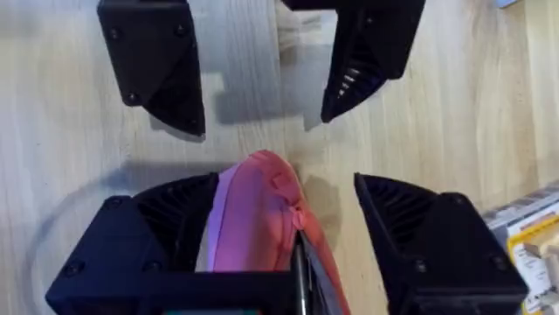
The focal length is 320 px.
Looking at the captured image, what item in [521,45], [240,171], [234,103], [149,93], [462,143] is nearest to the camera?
[149,93]

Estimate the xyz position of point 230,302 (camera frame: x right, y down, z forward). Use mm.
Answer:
(-16, 45, 96)

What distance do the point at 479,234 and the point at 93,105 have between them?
0.278m

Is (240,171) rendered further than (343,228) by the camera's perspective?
No

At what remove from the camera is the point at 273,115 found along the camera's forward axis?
30.2 centimetres

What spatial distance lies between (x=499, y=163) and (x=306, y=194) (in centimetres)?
24.5

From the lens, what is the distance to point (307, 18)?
313 mm

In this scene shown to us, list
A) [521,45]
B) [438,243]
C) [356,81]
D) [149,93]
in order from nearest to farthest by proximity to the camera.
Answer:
[438,243] < [149,93] < [356,81] < [521,45]

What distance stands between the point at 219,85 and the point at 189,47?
0.116m

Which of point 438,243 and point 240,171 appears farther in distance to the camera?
point 240,171

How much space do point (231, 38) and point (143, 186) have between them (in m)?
0.153

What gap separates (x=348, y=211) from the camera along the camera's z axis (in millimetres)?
323

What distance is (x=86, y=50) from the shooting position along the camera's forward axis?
10.22 inches

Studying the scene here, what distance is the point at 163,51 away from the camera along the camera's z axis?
0.165m

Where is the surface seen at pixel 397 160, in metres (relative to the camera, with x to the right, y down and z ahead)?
(0.122, 0.008, 0.340)

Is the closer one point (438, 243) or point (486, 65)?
point (438, 243)

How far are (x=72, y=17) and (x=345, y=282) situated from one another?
339 millimetres

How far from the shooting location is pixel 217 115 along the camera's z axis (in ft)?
0.944

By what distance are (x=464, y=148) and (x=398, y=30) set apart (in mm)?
226

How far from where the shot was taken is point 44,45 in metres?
0.252

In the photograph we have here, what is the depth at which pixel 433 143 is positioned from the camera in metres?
0.352

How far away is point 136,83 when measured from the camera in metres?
0.172

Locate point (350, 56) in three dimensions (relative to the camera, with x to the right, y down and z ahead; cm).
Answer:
(4.5, -6.4, 21.3)
